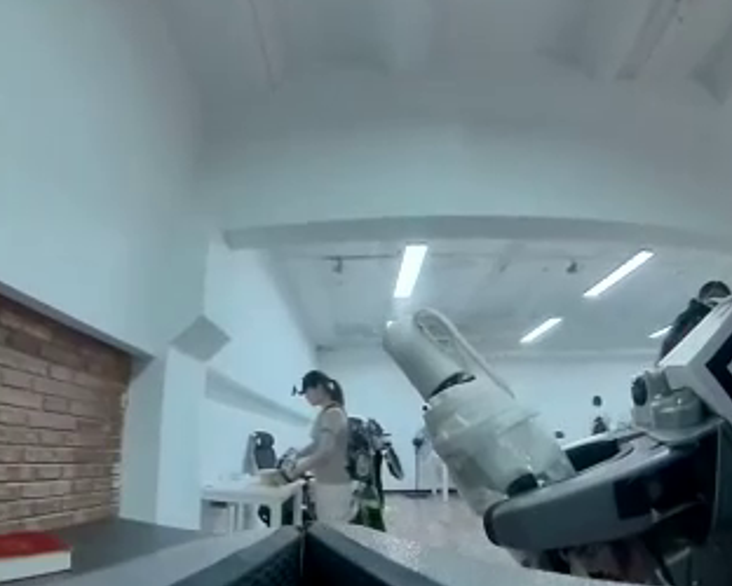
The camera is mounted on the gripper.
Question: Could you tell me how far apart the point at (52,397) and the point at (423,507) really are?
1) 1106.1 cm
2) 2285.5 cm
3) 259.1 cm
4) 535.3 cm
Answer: 4) 535.3 cm

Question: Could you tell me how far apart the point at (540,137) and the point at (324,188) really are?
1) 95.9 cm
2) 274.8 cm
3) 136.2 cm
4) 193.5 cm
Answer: 3) 136.2 cm

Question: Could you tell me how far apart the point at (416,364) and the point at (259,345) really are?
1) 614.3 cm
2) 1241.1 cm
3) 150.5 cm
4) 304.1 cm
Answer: 4) 304.1 cm

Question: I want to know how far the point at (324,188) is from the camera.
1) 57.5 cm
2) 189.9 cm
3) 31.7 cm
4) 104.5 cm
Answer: 2) 189.9 cm

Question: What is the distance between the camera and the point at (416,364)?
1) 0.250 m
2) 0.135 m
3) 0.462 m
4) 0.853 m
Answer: 1) 0.250 m

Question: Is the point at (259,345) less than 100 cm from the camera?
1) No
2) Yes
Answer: 1) No

